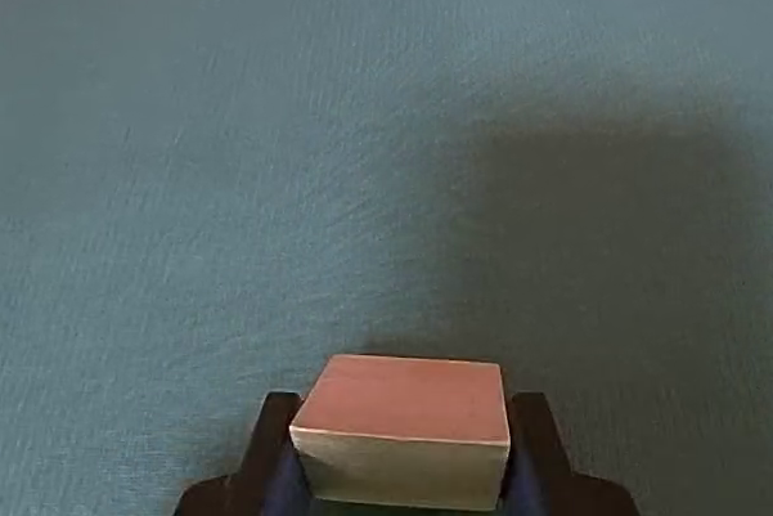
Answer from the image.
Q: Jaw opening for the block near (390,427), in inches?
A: 1.2 inches
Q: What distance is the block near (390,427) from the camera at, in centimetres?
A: 11.0 centimetres
